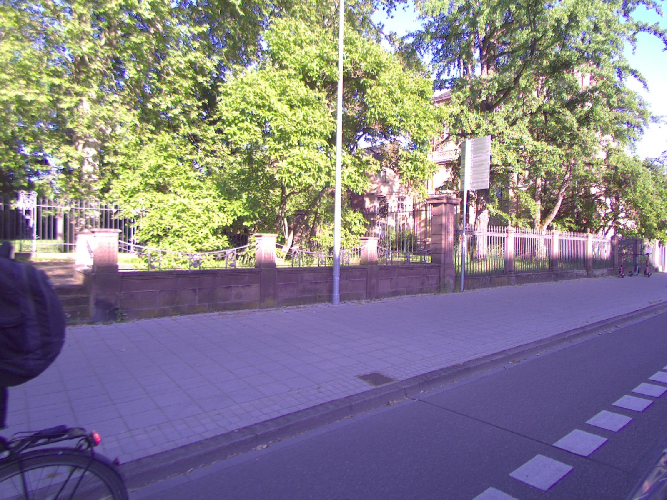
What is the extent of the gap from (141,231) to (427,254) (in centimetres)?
819

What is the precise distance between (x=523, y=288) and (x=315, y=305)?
8.10 metres

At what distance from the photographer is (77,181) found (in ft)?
72.4

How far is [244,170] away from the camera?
12655 millimetres

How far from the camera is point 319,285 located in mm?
9521

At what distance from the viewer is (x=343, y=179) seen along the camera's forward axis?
33.1 feet

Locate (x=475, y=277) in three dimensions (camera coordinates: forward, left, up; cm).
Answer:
(1334, -460, -86)

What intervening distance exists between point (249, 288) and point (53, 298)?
3290mm

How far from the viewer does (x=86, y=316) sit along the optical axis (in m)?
6.95

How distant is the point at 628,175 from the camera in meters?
22.7

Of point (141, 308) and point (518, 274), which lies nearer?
point (141, 308)

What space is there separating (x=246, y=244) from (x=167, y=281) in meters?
1.73

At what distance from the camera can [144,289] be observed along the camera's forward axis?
7209 mm

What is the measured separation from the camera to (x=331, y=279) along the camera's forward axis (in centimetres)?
973

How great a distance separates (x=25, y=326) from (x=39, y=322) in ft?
0.84

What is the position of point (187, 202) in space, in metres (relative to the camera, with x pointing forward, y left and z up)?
(10.30, 3.59, 1.13)

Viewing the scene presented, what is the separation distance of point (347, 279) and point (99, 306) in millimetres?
5240

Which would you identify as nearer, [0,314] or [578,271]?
[0,314]

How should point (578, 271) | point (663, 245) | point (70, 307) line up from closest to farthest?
point (70, 307), point (578, 271), point (663, 245)

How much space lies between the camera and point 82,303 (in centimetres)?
731

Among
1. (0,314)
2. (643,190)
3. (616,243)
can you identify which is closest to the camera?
(0,314)

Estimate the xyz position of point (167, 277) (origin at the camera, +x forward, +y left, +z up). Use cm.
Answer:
(747, 295, -48)

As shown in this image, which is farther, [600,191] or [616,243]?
[600,191]
